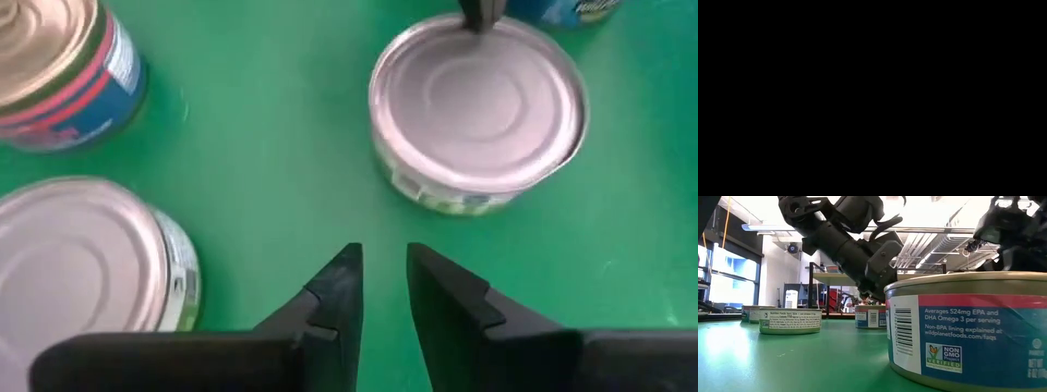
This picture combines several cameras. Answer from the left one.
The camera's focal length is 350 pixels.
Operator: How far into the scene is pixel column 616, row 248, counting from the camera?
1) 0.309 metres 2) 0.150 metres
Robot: 2)
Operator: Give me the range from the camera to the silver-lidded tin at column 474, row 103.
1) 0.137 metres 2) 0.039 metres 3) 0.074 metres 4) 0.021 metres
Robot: 1)
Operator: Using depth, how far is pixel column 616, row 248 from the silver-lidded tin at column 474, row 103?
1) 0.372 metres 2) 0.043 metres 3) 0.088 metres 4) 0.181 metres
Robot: 3)
